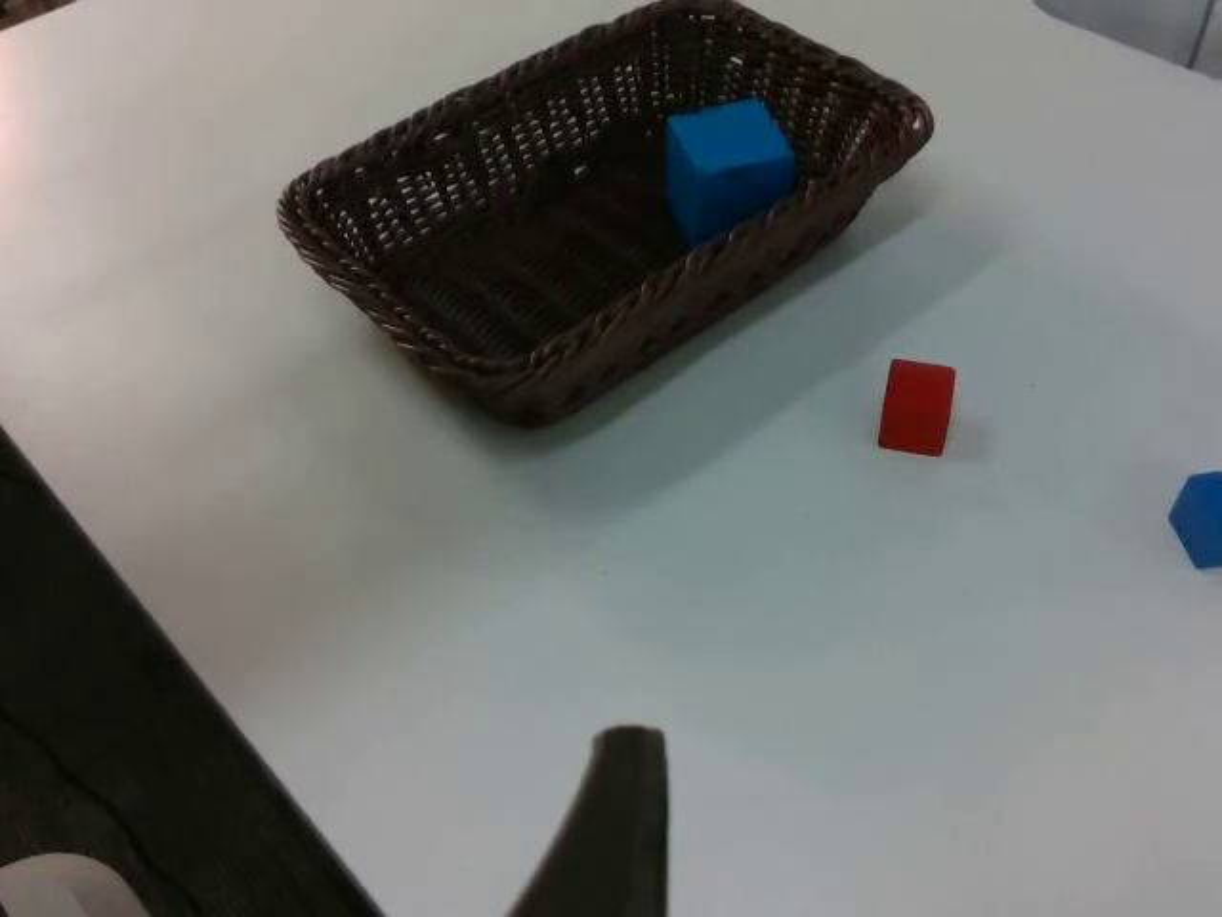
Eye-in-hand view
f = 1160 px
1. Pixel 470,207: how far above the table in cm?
2.1
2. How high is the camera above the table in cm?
38.6
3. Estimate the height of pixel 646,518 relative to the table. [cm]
0.0
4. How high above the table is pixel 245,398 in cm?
0.0
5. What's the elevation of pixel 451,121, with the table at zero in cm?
6.5
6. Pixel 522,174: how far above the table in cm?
2.4
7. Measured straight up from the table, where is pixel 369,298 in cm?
6.6
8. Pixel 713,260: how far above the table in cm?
6.5
